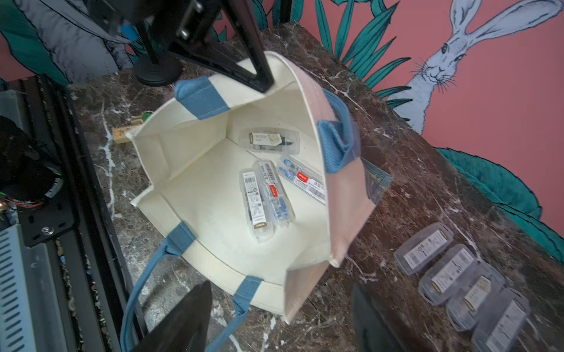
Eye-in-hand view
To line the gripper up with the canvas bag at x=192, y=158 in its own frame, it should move 15.0 centimetres left and 3.0 centimetres down.
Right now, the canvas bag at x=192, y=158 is 29.5 centimetres from the gripper tips.
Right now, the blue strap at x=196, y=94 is 17.0 centimetres from the gripper tips.
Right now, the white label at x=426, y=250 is 40.5 centimetres from the gripper tips.
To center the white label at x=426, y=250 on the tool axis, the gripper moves 27.8 centimetres right and 19.1 centimetres down.
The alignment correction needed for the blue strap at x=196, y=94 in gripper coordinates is 7.7 centimetres left and 7.3 centimetres up.
